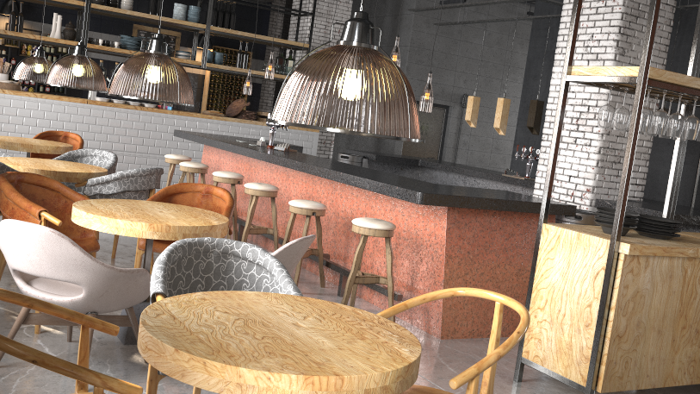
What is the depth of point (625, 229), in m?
4.678
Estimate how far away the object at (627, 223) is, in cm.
471.0
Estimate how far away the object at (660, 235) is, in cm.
487.6
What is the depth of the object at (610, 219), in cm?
471.0
